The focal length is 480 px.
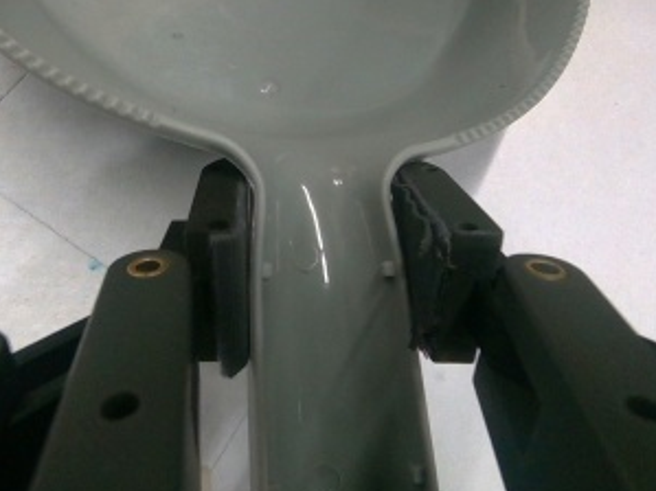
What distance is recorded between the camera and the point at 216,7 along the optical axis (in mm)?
124

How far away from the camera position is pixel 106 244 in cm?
11.3

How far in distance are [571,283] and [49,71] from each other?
0.096 metres

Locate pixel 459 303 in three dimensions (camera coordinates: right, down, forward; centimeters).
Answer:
(2.2, 1.0, 8.5)

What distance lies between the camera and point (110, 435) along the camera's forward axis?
4.9 centimetres

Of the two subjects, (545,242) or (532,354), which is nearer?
(532,354)

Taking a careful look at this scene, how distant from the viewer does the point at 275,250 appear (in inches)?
3.65

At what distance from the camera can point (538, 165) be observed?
0.523ft

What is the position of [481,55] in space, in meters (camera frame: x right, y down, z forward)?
(0.042, -0.053, 0.135)

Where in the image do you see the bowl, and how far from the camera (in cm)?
(284, 44), 13.0 cm

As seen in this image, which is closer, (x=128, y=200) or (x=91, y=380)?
(x=91, y=380)

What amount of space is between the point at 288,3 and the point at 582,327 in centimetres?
11.3

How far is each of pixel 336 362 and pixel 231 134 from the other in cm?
5.3

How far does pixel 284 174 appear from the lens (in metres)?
0.100

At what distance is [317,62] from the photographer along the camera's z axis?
0.132 meters

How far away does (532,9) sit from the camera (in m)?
0.133

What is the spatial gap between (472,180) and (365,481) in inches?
3.94

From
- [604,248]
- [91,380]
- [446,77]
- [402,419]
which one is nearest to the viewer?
[91,380]
